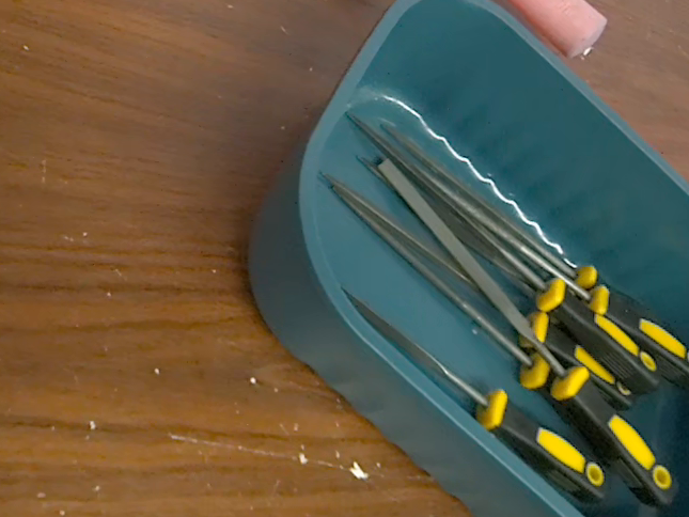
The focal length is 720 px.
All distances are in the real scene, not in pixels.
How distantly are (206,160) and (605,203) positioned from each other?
7.52 inches

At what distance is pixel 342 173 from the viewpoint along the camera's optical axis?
0.33m

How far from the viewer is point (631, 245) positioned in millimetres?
386

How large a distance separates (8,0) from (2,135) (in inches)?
2.22

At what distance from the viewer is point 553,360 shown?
353 mm

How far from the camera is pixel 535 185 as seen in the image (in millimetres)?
375

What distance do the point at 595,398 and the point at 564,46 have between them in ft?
0.57

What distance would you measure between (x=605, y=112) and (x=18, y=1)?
25.4cm

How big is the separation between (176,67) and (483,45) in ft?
0.44

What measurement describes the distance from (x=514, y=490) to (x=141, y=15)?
0.728 ft

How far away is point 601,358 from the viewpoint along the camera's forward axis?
1.204 ft

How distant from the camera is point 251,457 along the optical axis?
276 mm

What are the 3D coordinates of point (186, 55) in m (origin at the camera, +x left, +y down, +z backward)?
(0.071, -0.083, -0.305)

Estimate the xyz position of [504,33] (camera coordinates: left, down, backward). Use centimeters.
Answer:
(-6.5, -9.1, -32.3)

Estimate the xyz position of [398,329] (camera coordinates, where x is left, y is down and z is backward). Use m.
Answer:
(-0.019, 0.027, -0.324)

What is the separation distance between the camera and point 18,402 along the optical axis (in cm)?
23.1

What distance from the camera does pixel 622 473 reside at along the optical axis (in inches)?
14.18

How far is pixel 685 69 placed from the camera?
535 mm
